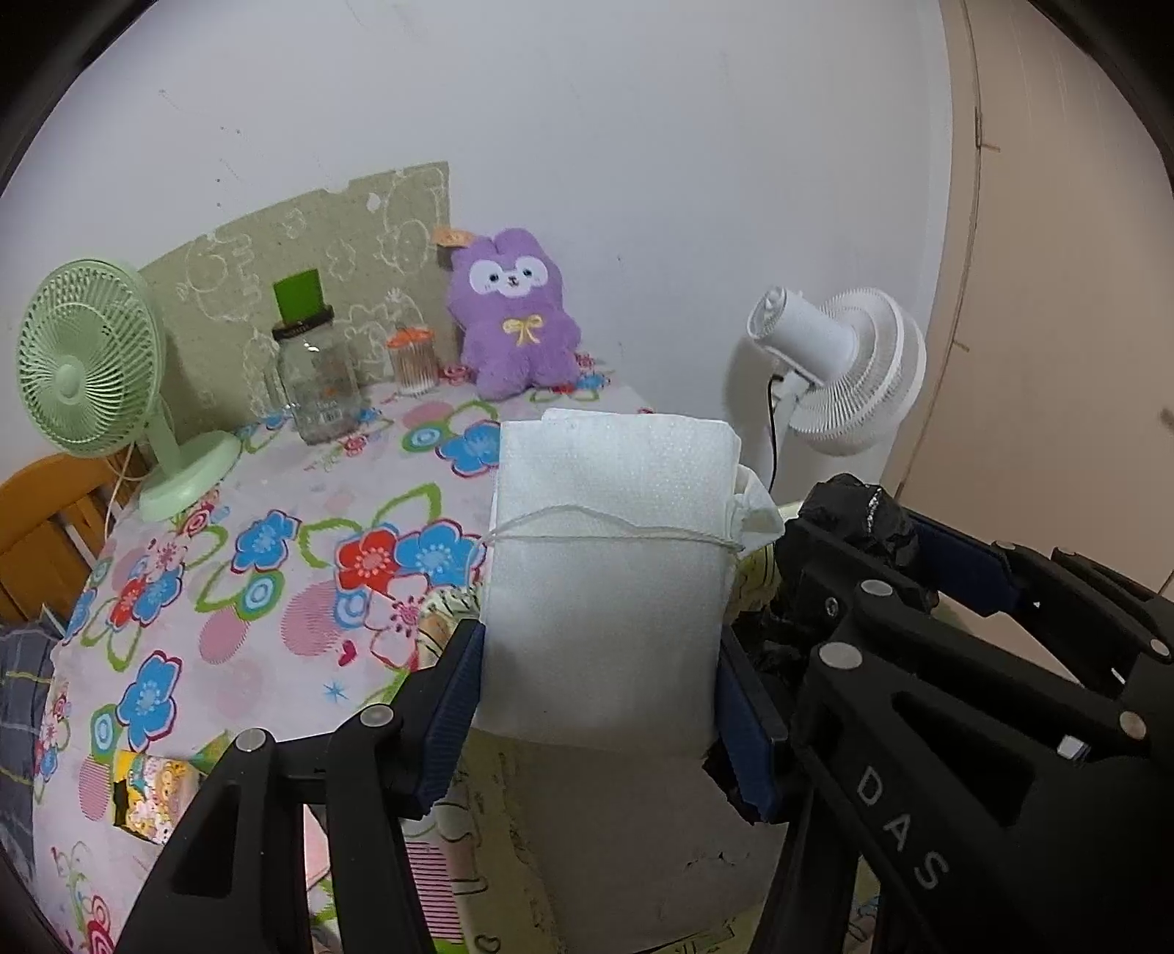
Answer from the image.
Is it false that the white cloth pouch is smaller than the purple plush in real life? No.
Turn the image a quarter turn anticlockwise: which of the white cloth pouch or the purple plush is then nearer the right-hand edge? The white cloth pouch.
Could the robot's hand less easily wrap fully around the purple plush than around the white cloth pouch? Yes.
If you convert top-origin pixel y to y-up coordinates using y' = height - y, which has the smaller y', the white cloth pouch or the purple plush? The white cloth pouch.
